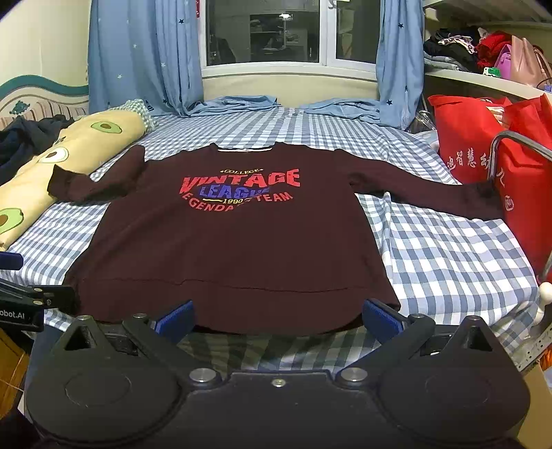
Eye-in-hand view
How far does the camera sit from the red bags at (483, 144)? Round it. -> about 45 centimetres
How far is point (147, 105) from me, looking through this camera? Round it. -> about 145 centimetres
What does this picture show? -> It shows a dark brown long-sleeved top laid out flat on a checked bed in a bedroom, with black robot grippers in the foreground.
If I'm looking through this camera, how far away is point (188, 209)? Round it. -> about 46 centimetres
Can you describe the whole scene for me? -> A dark brown long-sleeved top with red and blue lettering is spread out on a bed covered in a blue and white checked sheet. A yellow pillow with an avocado pattern lies on the left, red bags are piled on the right, and blue curtains hang beside a window at the back. Black gripper parts with blue tips reach in from the bottom and left edges.
